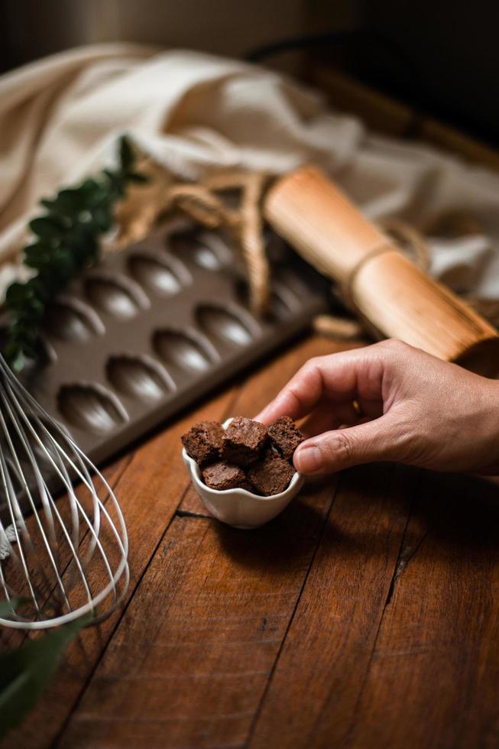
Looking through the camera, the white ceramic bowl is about 0.693 metres away.
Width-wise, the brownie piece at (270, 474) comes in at 0.025 metres.
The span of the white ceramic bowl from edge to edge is 0.070 metres.
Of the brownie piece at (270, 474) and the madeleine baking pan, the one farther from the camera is the madeleine baking pan.
